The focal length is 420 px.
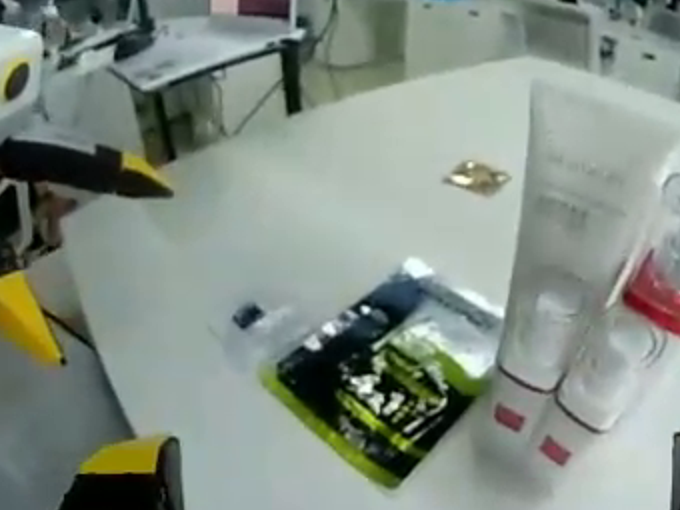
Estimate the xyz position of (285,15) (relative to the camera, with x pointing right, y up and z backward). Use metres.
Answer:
(-0.100, 0.364, -0.577)

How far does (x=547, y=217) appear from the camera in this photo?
15.5 cm

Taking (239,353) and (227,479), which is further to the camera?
(239,353)

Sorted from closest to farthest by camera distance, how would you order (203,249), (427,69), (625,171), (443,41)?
(625,171)
(203,249)
(443,41)
(427,69)

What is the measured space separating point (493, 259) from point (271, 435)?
0.23m

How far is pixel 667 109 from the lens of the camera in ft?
2.28

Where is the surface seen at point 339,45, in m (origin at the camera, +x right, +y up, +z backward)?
(-0.077, 1.881, -3.510)

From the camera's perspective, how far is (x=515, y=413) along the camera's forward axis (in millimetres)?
171

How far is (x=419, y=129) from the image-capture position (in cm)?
58.6

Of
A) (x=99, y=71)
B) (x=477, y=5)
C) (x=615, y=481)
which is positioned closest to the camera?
(x=615, y=481)

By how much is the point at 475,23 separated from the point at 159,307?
2652mm

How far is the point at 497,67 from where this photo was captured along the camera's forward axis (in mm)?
886

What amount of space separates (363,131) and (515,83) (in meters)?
0.41

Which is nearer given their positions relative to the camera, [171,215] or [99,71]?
[171,215]

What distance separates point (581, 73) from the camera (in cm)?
88.7

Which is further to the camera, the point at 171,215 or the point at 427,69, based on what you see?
the point at 427,69

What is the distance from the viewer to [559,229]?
5.99 inches

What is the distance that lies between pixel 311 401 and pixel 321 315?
76mm

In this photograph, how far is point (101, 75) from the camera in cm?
147.6

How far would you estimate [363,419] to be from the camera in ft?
0.79

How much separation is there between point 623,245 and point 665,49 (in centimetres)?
241.1

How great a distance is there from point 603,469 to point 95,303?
419mm

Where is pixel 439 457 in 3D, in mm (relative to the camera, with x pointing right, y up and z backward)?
(52, -115, -216)
